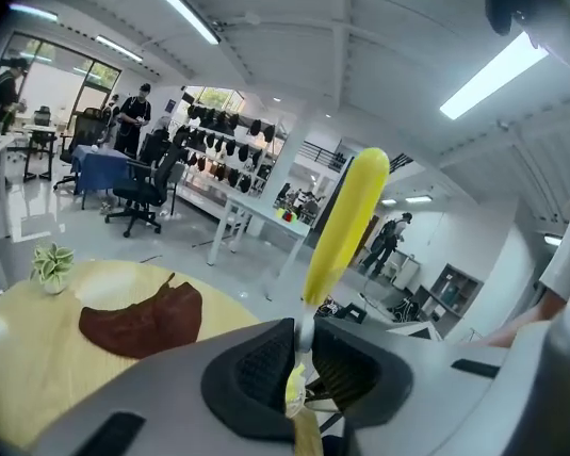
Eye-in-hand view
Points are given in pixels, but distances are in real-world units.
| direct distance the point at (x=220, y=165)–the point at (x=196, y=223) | 1.04 m |
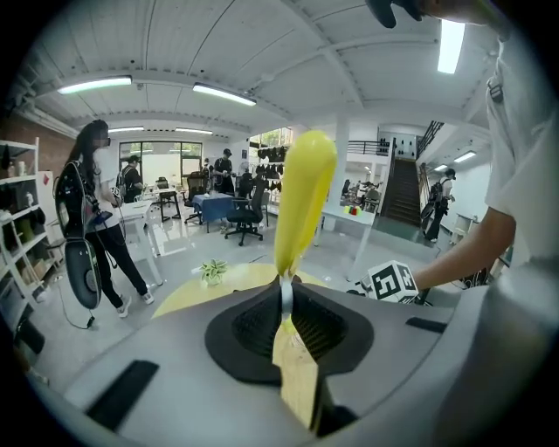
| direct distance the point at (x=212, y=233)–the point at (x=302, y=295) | 2.56 m |
